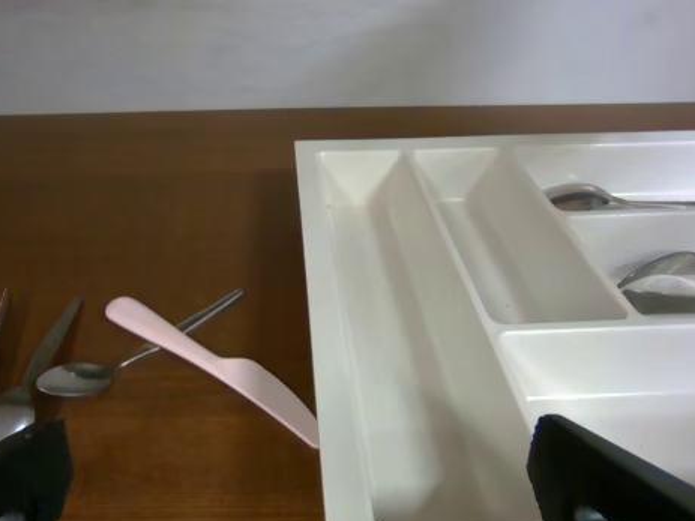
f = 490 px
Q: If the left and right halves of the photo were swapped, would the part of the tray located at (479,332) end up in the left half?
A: yes
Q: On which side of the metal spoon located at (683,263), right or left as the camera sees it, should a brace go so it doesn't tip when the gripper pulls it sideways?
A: left
